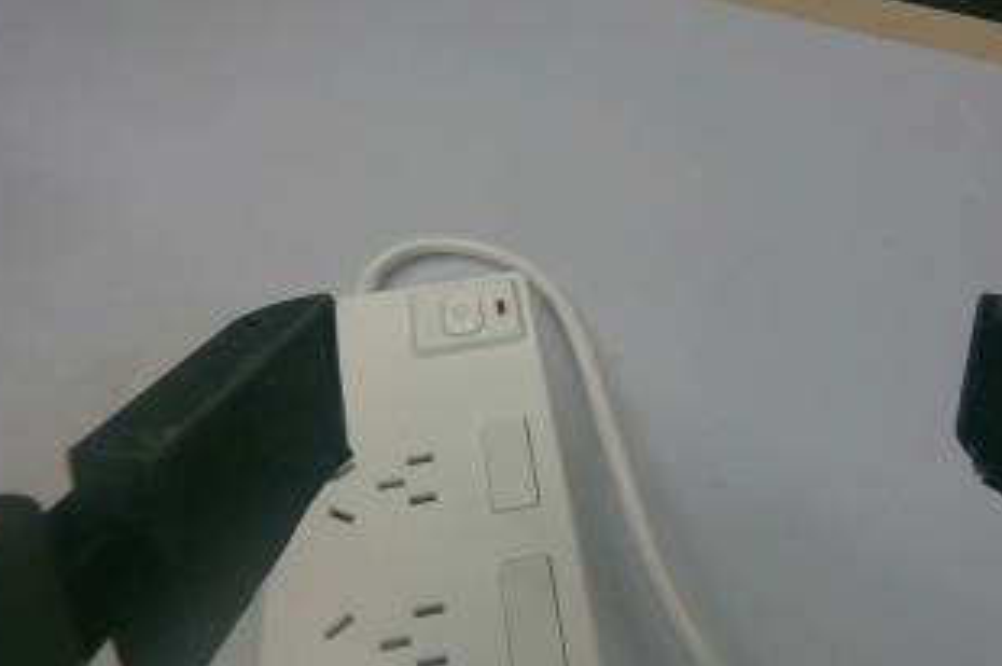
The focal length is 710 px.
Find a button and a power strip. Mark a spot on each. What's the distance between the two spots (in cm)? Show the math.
Button: at (525, 577), depth ≈ 19.0 cm
Power strip: at (431, 573), depth ≈ 19.1 cm
Gap in the image plane ≈ 2.6 cm
Depth gap = 19.1 - 19.0 = 0.1 cm
Total distance = √(gap in the image plane² + depth gap²) = √(2.6² + 0.1²) = 2.6 cm
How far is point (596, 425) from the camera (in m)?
0.231
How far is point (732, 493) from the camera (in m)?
0.231
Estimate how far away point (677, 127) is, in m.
0.355
